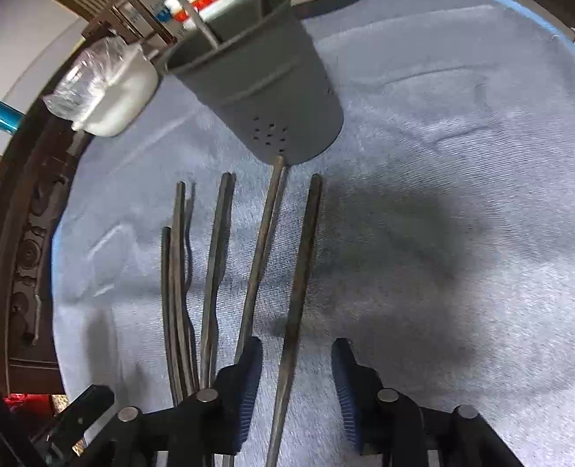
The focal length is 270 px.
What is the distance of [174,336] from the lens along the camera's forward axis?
0.171 meters

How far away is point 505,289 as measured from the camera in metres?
0.101

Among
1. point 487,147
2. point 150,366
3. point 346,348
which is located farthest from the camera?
point 150,366

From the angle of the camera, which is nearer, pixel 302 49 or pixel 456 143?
pixel 302 49

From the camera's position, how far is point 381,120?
0.547 feet

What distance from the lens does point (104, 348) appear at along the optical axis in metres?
0.218

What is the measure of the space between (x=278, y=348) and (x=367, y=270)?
66 mm

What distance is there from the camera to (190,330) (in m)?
0.172

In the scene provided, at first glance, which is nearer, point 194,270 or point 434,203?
point 434,203

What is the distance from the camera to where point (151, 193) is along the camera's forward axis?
253 millimetres

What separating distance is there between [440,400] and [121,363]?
0.853 feet

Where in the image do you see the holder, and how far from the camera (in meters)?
(264, 92), 0.124 meters

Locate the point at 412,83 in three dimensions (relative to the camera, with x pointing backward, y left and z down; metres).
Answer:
(-0.168, -0.092, -0.120)

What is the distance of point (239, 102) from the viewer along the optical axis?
0.421ft

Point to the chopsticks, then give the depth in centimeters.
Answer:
[215, 263], 18.0 centimeters

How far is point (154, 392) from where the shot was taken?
6.73 inches

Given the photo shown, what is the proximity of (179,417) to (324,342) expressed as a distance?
3.51 inches

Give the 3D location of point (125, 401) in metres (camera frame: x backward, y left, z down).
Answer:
(-0.183, 0.157, 0.150)

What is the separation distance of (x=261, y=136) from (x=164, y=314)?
0.142 m
